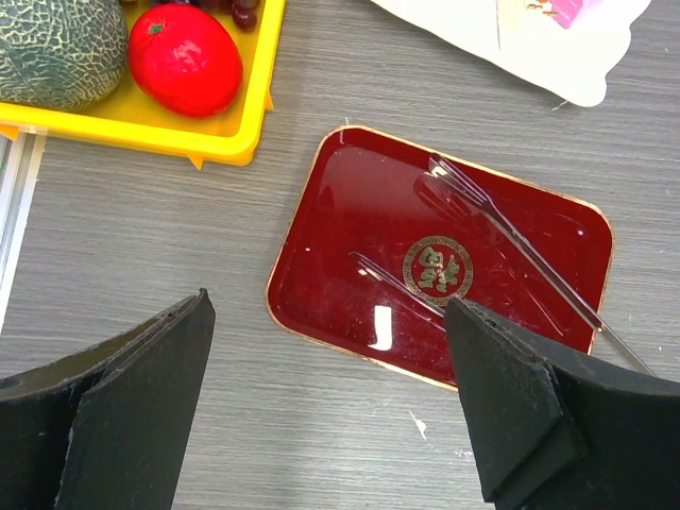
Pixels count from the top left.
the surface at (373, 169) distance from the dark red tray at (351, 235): 5.7 cm
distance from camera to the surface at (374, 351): 31.5 cm
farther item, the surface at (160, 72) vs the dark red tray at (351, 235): the dark red tray at (351, 235)
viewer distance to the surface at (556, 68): 34.4 cm
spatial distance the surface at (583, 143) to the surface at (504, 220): 10.2 cm
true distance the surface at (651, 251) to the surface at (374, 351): 24.1 cm
